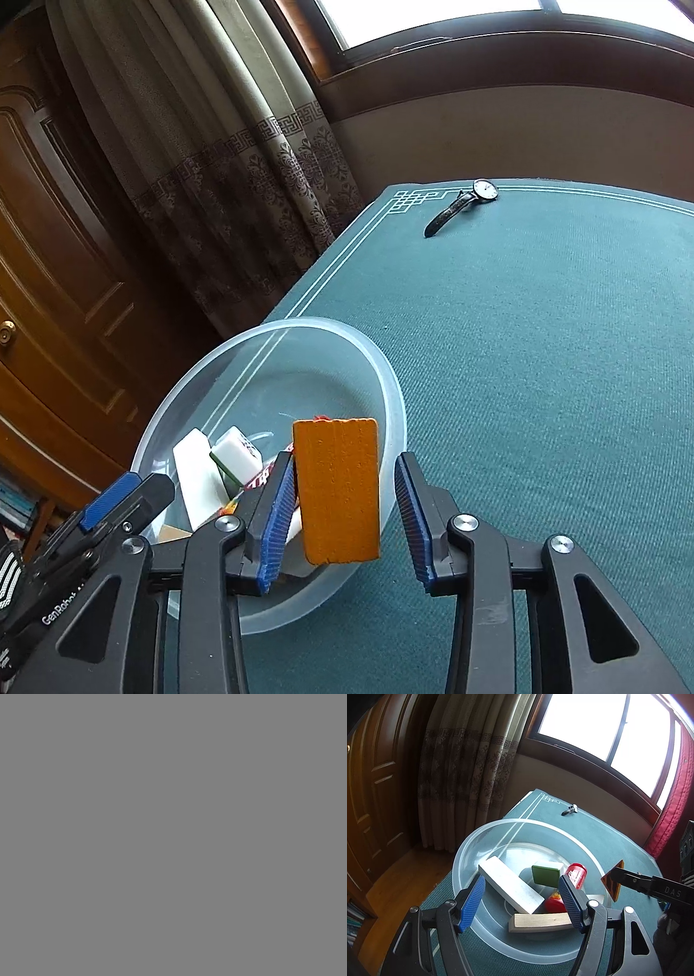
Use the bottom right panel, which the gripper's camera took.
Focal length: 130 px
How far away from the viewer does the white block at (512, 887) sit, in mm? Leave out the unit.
148
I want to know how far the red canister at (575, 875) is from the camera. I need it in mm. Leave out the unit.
172
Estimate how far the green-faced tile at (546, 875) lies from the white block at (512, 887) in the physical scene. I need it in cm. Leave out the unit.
4.4
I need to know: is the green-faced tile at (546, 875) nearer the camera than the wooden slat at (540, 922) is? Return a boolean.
false
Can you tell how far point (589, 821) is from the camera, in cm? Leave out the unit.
44.3
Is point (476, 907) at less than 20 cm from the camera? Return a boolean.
true
